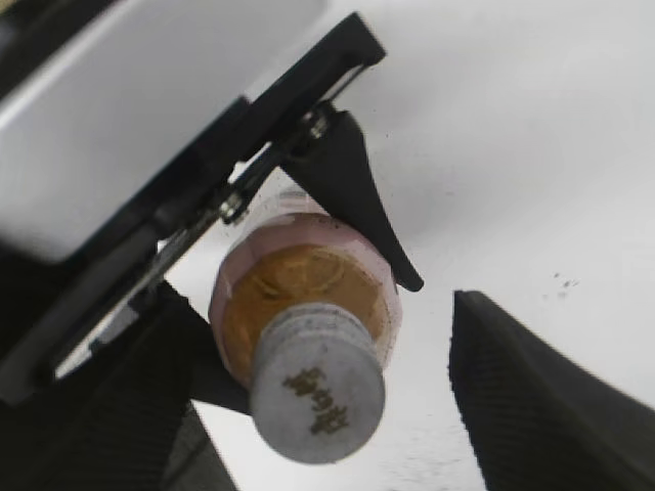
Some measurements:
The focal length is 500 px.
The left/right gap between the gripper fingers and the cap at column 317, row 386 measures 0.2 centimetres left.
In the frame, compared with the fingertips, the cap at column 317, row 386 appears lower.
